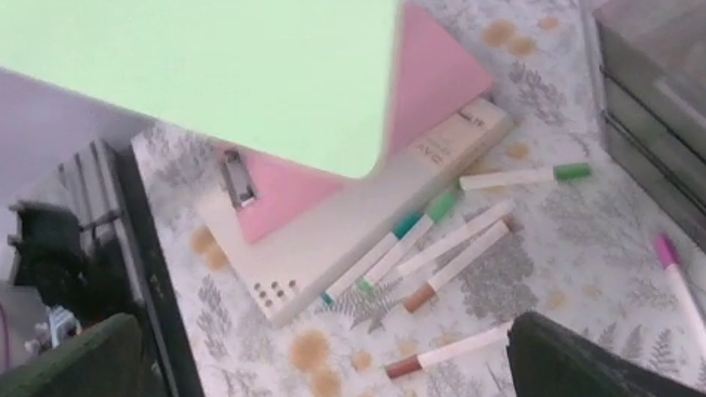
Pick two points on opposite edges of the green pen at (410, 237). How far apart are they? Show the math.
True size ≈ 13.5 cm
Endpoints: (361, 290), (456, 190)
Size in the image = √((456 - 361)² + (290 - 190)²) = 138 px
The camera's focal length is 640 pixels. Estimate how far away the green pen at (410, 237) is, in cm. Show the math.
Depth = focal length × true size / size in the image = 640 × 13.5 / 138 = 62.6 cm
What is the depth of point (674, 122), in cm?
42.5
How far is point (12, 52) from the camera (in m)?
0.34
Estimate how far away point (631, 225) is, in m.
0.53
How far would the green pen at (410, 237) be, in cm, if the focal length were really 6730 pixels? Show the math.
Depth = focal length × true size / size in the image = 6730 × 13.5 / 138 = 658.4 cm
